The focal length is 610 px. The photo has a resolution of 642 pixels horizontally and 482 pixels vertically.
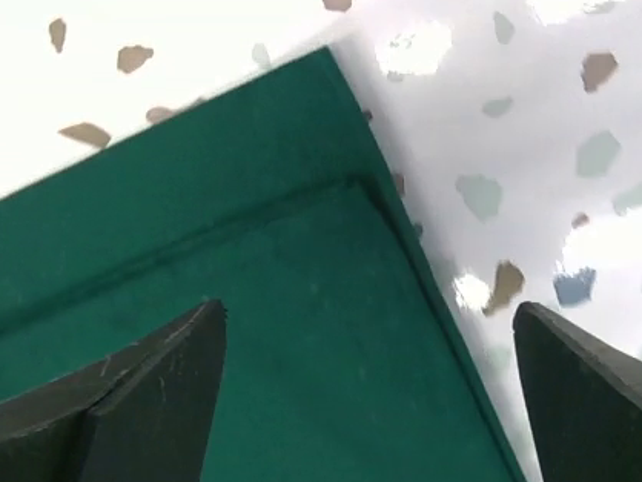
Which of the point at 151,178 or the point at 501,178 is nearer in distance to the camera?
the point at 501,178

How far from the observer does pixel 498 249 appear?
183mm

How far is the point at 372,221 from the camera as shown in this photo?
0.19m

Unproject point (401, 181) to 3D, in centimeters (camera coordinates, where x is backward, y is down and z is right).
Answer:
(-18.3, -1.8, 2.5)

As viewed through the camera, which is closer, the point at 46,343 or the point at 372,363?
the point at 372,363

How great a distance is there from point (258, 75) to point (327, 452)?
13.3 cm

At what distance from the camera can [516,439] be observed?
0.667 ft

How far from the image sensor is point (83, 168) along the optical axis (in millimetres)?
204

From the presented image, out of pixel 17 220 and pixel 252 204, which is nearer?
pixel 252 204

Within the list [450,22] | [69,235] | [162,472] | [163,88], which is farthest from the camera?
[69,235]

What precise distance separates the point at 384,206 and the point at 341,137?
0.082 ft

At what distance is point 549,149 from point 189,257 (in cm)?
11.9

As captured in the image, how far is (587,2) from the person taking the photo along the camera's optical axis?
6.10 inches

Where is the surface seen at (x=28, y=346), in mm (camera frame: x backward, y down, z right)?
(-235, 39, -109)

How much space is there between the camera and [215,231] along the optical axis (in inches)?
7.86

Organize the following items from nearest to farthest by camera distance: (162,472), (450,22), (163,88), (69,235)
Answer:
(162,472)
(450,22)
(163,88)
(69,235)

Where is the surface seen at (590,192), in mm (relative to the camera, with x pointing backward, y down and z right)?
(-171, -14, 79)

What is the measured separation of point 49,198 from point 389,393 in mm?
132

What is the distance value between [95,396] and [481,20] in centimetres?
13.4

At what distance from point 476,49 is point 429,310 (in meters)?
0.08

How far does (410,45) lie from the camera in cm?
16.9

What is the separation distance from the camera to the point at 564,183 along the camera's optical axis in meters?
0.17

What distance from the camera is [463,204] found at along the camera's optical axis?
18.1 centimetres
